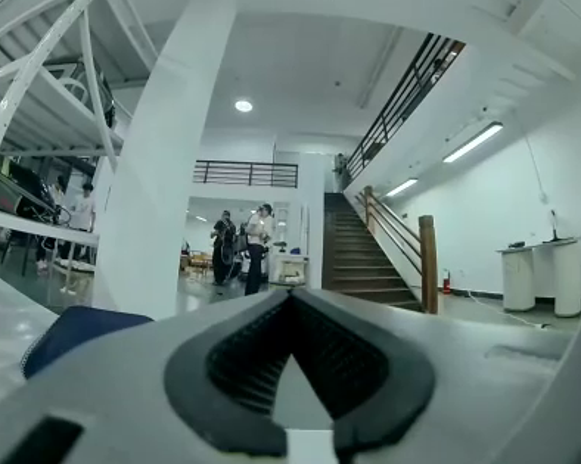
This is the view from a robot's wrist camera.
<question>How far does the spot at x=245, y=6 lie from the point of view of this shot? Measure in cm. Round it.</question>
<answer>101 centimeters</answer>
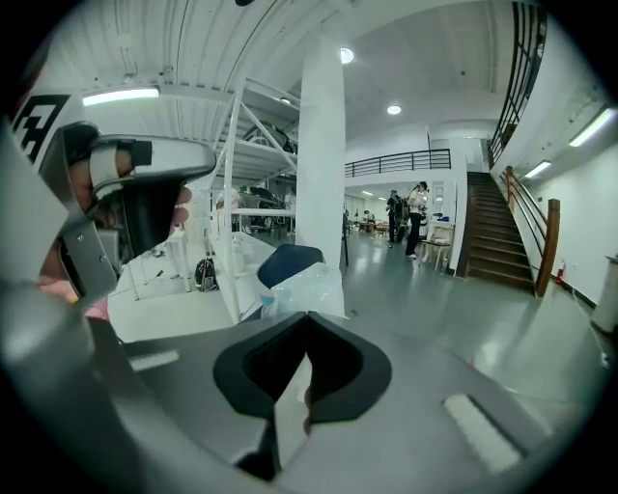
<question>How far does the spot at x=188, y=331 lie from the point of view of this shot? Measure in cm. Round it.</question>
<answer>100 centimeters</answer>
